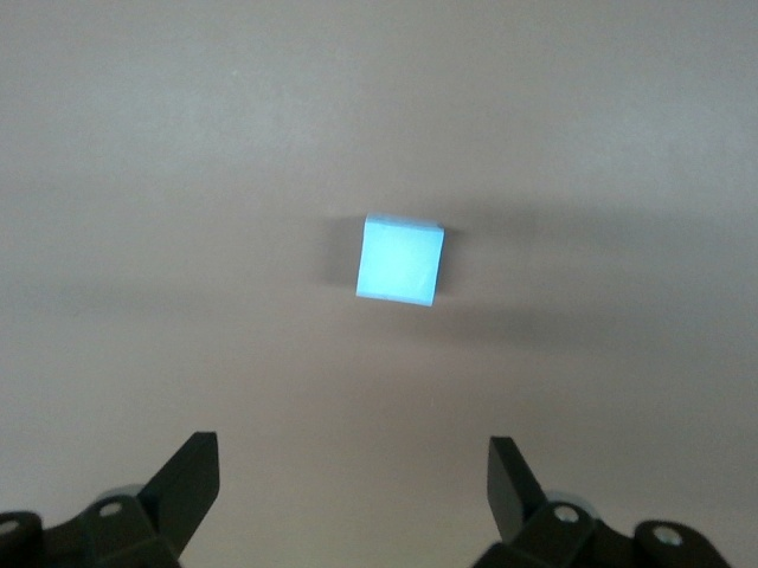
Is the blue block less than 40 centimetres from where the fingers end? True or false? True
